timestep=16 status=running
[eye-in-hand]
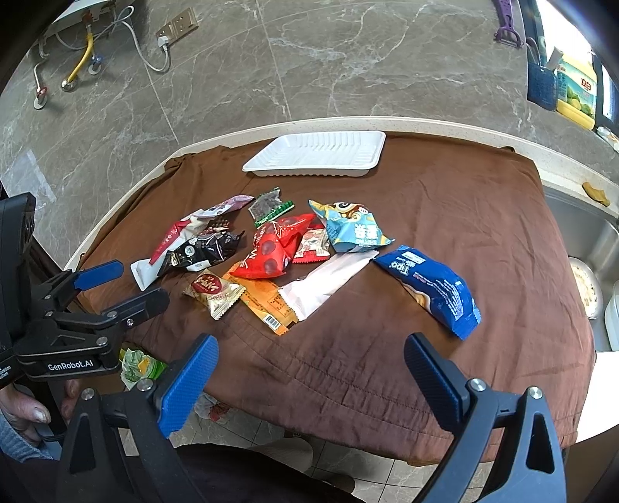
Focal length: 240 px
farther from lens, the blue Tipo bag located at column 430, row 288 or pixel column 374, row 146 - Pixel column 374, row 146
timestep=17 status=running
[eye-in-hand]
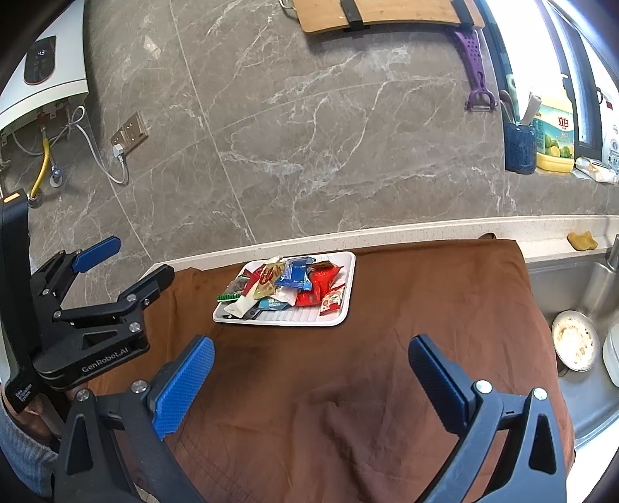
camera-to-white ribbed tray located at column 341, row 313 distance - 14.4 in
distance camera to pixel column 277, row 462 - 8.6 in
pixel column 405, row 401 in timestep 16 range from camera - 6.7 in
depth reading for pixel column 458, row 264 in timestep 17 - 15.9 in
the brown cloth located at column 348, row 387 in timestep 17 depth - 11.4 in
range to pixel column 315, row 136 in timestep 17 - 15.8 in
